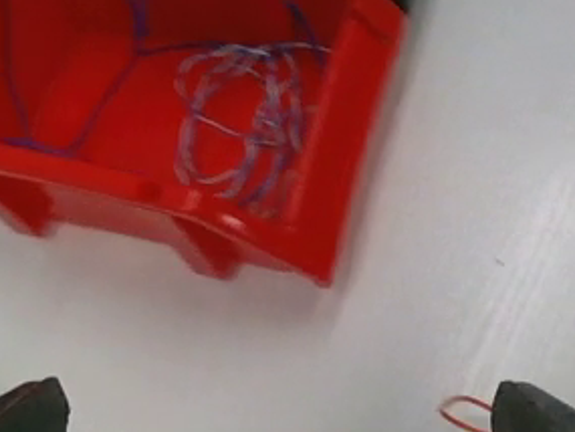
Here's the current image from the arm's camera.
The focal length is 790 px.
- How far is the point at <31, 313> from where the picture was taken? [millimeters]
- Roughly 347 mm.
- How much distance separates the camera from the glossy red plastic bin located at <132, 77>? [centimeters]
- 38.2 cm or so.
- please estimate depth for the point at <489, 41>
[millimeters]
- 355 mm.
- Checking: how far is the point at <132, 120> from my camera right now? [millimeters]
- The point at <132, 120> sits about 371 mm away.
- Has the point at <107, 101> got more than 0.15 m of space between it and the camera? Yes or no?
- Yes
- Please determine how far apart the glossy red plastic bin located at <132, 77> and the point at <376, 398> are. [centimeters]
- About 19.0 cm, straight-line.
